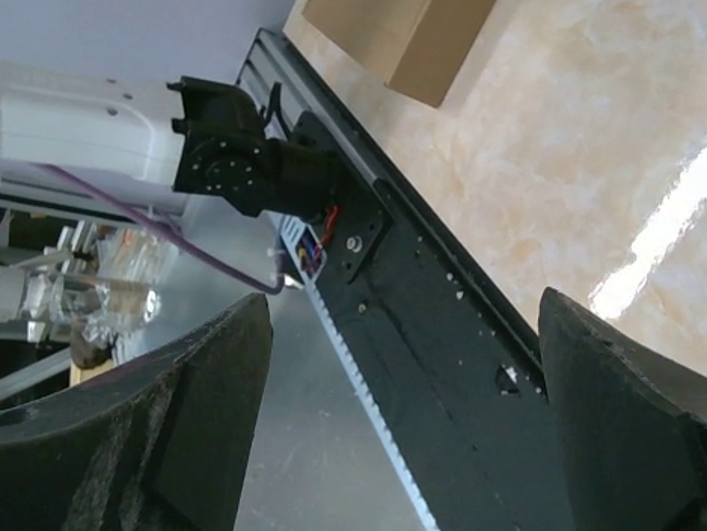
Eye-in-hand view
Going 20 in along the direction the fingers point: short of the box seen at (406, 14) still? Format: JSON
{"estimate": false}
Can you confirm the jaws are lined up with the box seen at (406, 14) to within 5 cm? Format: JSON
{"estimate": false}
